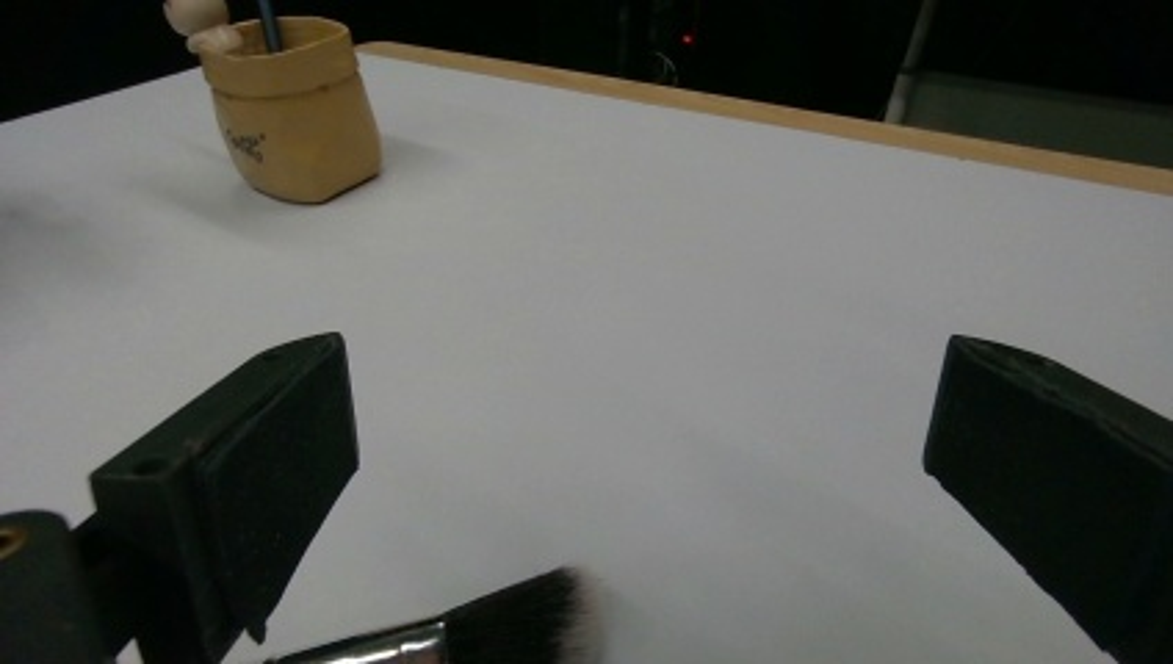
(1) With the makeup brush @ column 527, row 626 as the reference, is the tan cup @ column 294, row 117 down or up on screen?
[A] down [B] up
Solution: B
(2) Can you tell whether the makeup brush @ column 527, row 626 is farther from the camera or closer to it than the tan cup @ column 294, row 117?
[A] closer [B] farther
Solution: A
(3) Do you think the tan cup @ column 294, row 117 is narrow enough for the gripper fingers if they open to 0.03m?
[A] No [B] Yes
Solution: A
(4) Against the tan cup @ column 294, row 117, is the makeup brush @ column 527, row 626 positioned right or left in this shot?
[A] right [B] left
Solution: A
